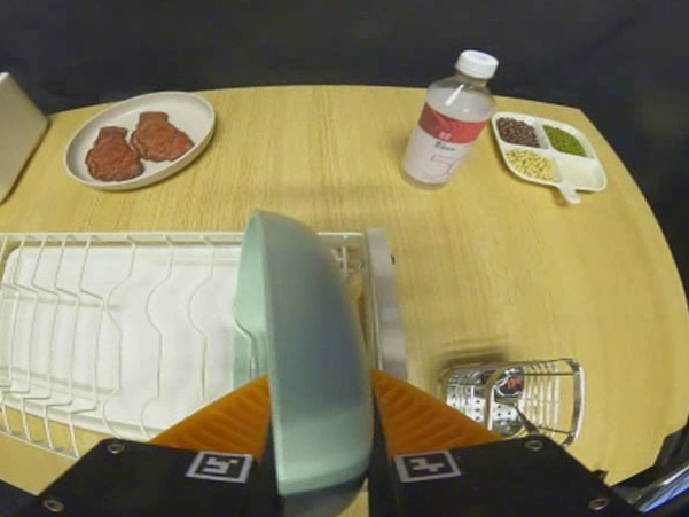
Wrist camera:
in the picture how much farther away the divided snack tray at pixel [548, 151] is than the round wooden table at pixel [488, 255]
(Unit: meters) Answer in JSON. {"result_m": 0.068}
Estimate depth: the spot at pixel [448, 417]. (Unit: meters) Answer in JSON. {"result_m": 0.101}
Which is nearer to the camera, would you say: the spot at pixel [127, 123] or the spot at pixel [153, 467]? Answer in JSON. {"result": "spot at pixel [153, 467]"}
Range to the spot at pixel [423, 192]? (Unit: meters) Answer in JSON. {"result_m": 0.391}
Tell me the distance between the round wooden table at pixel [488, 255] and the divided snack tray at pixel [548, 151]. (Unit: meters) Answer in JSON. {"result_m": 0.217}
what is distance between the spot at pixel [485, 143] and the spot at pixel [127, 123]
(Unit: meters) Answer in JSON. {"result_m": 0.478}
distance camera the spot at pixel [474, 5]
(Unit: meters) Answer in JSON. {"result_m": 0.399}
